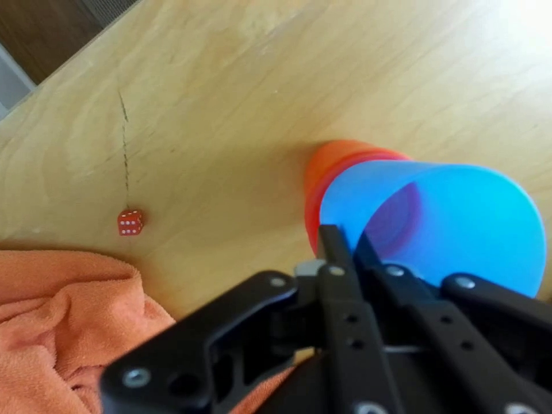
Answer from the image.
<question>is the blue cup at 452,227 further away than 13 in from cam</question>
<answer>Nope.</answer>
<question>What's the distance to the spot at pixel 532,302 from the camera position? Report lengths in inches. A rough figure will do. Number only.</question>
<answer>4</answer>
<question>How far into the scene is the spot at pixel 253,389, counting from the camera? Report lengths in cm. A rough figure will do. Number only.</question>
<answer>11</answer>
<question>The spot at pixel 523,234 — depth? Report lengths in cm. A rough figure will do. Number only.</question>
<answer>16</answer>
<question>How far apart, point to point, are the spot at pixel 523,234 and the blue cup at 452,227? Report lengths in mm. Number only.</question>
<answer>37</answer>
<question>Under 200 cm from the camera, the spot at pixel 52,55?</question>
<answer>Yep.</answer>
